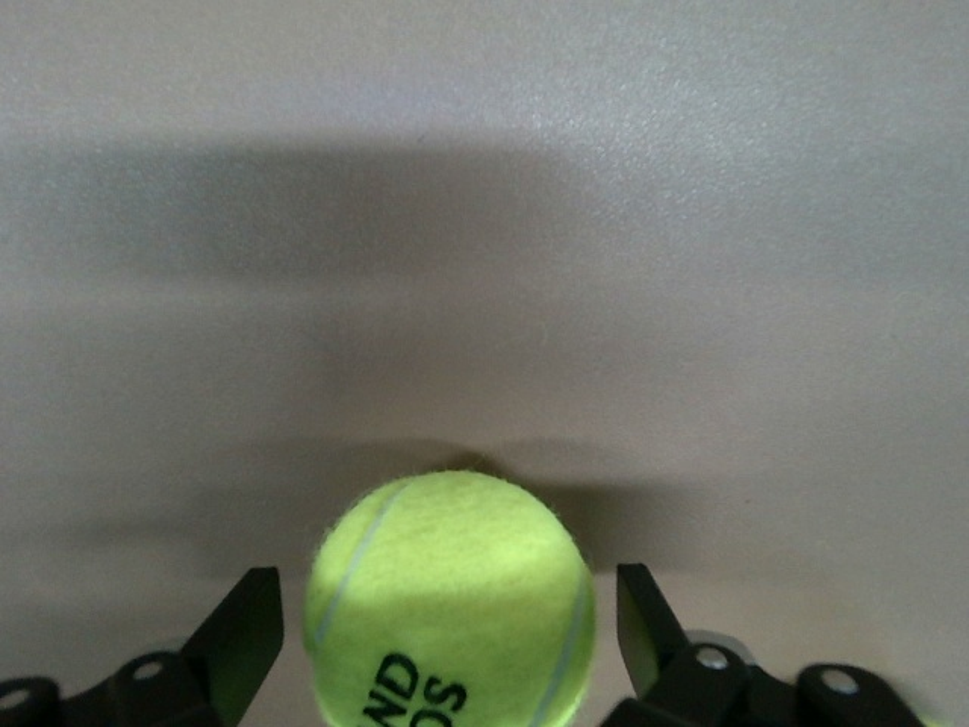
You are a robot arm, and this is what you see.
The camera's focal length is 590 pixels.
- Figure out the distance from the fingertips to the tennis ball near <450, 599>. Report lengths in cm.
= 5.2
